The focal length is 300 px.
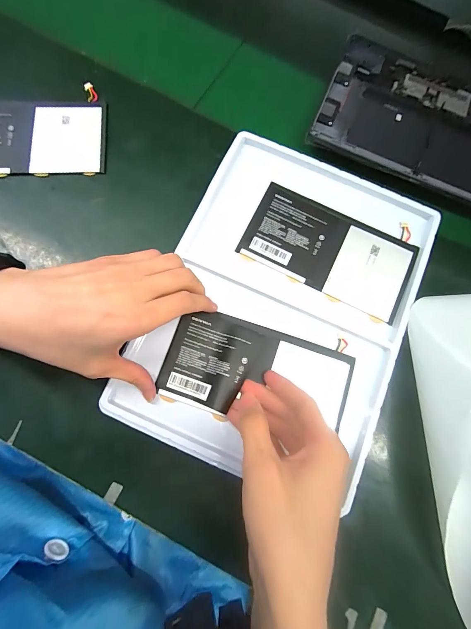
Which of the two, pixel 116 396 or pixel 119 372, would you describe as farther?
pixel 116 396

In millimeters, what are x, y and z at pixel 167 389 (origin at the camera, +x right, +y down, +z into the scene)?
(-62, 68, 275)

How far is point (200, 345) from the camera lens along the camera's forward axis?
0.28 metres

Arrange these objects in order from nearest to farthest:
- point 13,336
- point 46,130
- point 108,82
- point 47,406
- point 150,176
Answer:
point 13,336 < point 47,406 < point 150,176 < point 108,82 < point 46,130

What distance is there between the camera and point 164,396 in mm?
275

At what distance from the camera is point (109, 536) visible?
0.31 meters

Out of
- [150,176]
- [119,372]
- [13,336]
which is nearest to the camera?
[13,336]

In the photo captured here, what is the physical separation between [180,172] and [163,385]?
22.3cm

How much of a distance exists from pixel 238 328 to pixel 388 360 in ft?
0.48

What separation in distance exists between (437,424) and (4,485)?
1.239 ft

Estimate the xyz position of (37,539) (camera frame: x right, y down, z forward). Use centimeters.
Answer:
(-16.9, 19.1, 25.5)

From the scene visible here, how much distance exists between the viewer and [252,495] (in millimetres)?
174

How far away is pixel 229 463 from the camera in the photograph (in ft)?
0.86

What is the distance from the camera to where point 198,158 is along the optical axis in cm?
32.9

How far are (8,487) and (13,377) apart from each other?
94mm

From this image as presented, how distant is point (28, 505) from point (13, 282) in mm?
201

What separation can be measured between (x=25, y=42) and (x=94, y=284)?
39.3 cm

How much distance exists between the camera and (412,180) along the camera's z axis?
33.1cm

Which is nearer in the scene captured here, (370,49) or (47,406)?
(47,406)

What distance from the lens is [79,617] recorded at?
201 mm

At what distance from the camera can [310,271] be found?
0.31 meters

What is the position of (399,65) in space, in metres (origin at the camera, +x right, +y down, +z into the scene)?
(0.201, -0.305, 0.367)

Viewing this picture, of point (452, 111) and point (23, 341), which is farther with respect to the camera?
point (452, 111)
